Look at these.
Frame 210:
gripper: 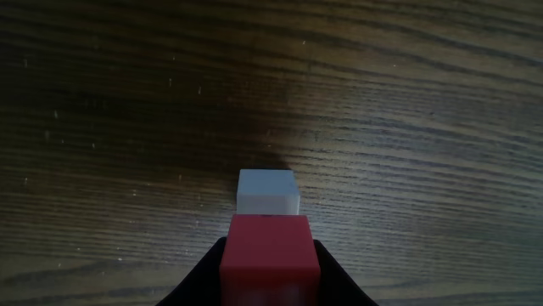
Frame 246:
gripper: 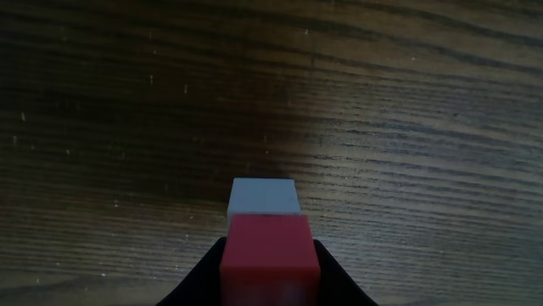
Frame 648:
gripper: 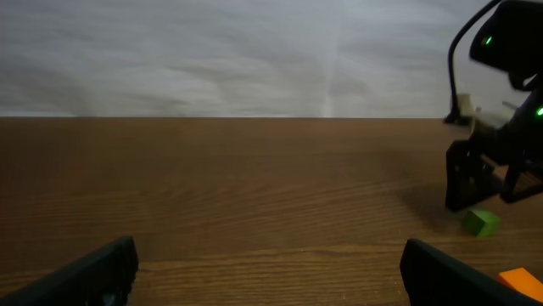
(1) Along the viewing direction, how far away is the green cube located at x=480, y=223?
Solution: 0.351 m
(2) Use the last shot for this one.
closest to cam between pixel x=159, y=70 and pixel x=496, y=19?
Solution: pixel x=496, y=19
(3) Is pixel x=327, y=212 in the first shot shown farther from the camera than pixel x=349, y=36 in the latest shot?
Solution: nope
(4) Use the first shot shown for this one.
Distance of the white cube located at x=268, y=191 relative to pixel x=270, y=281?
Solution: 0.039 m
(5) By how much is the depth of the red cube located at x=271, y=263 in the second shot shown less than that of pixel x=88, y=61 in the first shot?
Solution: 0.047 m
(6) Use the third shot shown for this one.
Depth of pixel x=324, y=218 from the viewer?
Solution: 0.369 m
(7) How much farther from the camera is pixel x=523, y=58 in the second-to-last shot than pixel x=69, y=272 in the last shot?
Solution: 0.034 m
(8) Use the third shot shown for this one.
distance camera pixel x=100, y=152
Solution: 0.476 m
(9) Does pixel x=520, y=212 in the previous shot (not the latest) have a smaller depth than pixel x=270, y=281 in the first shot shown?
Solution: nope
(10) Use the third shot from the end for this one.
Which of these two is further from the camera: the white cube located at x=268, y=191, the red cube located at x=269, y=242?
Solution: the white cube
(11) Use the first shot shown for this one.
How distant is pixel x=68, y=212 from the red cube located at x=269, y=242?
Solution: 0.117 m
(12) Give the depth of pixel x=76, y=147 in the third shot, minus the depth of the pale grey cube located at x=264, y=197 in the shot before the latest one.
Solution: 0.384 m
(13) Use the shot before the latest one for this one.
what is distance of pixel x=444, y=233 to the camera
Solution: 0.132 m
